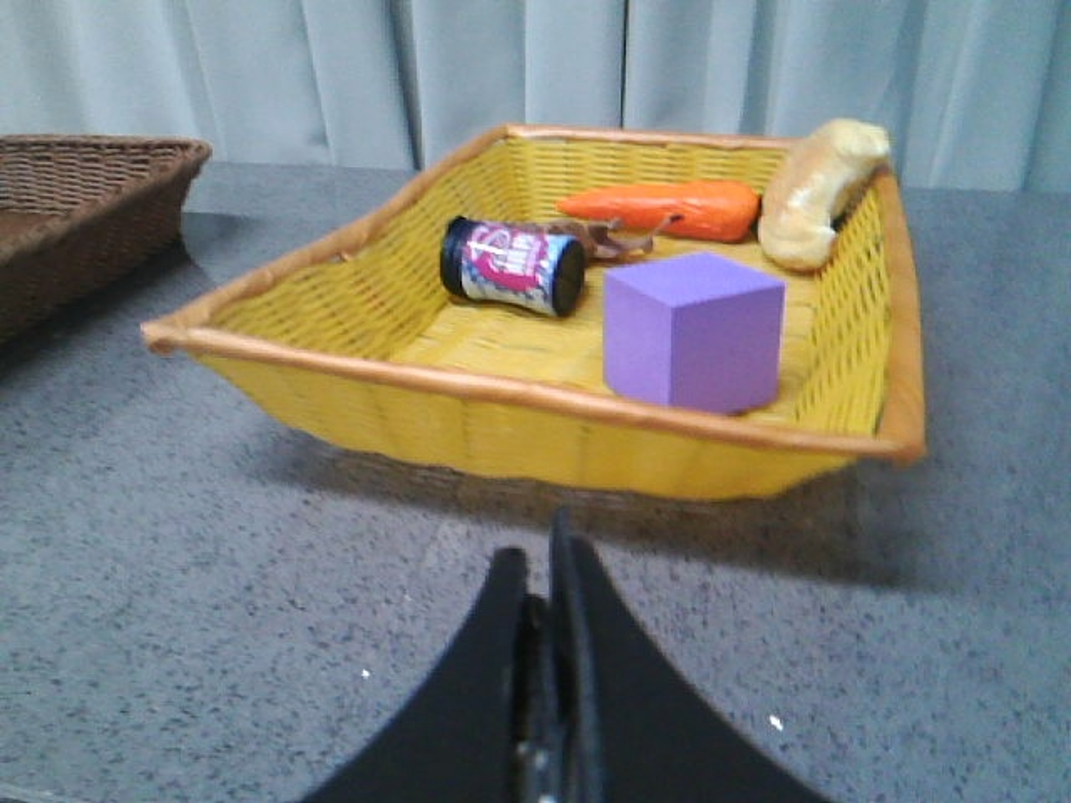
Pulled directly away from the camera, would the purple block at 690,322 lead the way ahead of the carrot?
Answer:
no
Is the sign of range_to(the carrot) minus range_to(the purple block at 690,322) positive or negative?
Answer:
positive
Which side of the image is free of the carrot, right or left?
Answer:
left
